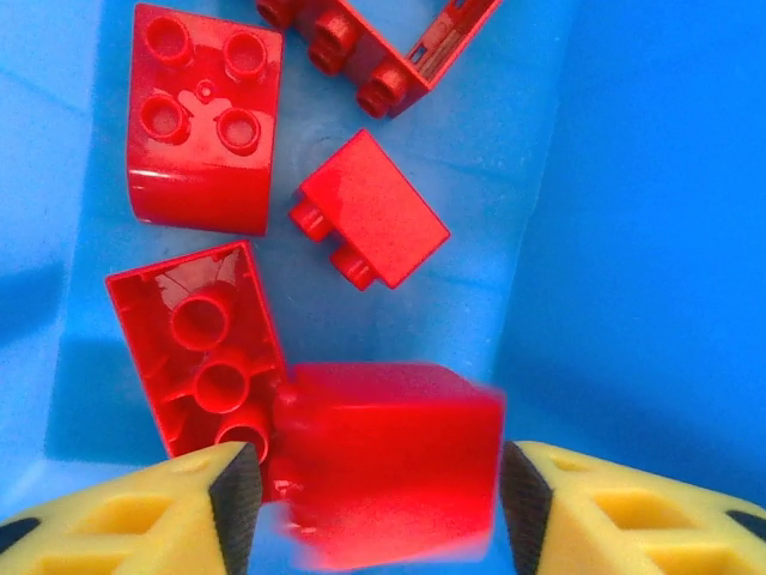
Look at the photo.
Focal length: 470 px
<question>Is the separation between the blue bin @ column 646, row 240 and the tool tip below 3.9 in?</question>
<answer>yes</answer>
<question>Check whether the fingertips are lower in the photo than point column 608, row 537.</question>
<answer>no</answer>
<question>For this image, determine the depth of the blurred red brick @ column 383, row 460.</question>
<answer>approx. 3.6 in</answer>
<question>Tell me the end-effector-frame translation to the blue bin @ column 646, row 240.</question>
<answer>right 2.3 in, up 1.5 in and forward 1.1 in</answer>
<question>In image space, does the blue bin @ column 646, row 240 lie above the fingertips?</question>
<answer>yes</answer>
